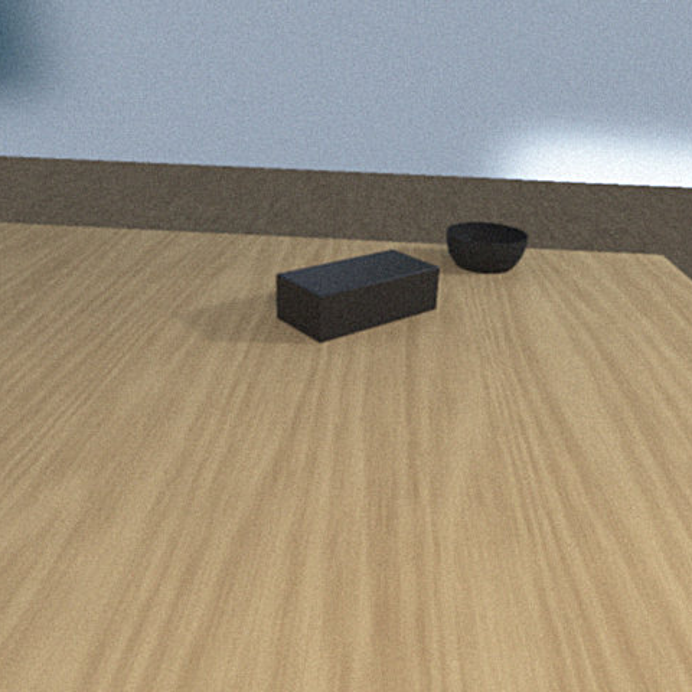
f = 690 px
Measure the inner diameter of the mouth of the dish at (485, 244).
3in.
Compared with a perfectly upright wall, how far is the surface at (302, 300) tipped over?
0 degrees.
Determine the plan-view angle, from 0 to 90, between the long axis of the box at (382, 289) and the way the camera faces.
51 degrees.
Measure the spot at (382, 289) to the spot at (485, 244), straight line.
6in.
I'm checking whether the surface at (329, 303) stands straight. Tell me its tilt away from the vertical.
1 degree.
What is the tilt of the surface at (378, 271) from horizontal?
0 degrees.
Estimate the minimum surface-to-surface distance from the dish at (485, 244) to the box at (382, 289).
3in.
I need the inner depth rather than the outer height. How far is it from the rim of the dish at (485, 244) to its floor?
1in.
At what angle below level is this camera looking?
25 degrees.
